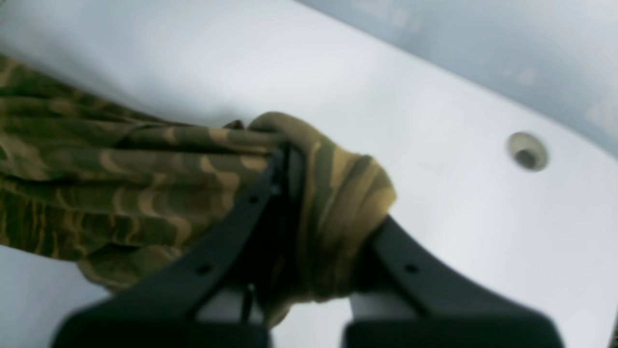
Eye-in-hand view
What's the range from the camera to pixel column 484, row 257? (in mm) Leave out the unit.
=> 350
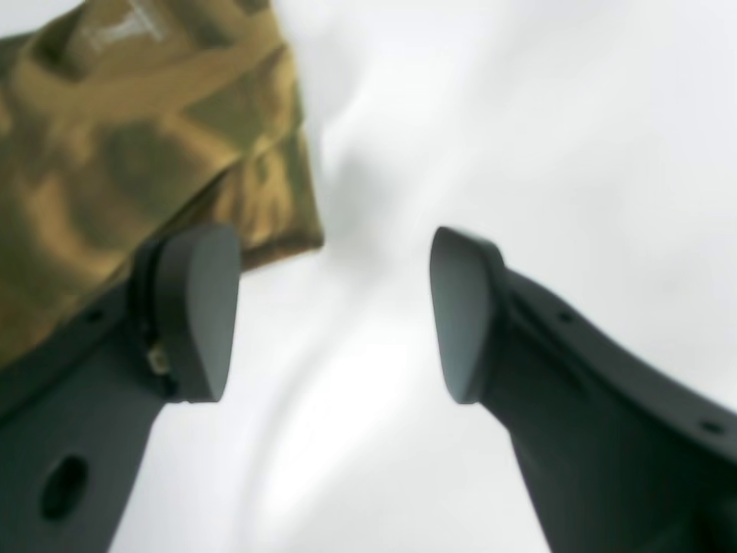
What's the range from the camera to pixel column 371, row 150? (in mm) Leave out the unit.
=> 219
